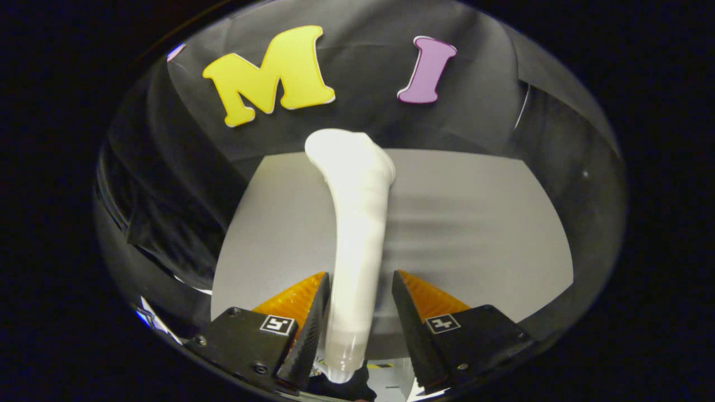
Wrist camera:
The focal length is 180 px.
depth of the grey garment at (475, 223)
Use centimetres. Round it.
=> 16 cm
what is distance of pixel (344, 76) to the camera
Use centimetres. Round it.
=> 37 cm
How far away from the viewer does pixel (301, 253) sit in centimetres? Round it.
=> 15 cm
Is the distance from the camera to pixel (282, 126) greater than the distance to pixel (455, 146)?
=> no
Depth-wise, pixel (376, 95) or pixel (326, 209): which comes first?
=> pixel (326, 209)
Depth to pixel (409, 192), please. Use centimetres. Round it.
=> 19 cm
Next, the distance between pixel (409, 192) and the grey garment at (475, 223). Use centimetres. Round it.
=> 8 cm
